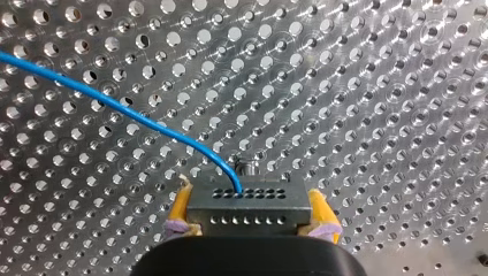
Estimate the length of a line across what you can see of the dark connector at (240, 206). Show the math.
Real size ≈ 4.7 cm
Endpoints: (187, 202), (310, 212)
Apparent size = sqrt((310 - 187)^2 + (212 - 202)^2) = 123 px
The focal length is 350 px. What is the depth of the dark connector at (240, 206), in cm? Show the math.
Depth = focal length * real size / apparent size = 350 * 4.7 / 123 = 13.4 cm
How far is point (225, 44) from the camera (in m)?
0.229
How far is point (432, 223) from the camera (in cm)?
29.8
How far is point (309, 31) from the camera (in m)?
0.227
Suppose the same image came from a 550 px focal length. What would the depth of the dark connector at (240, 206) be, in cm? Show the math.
Depth = focal length * real size / apparent size = 550 * 4.7 / 123 = 21.0 cm
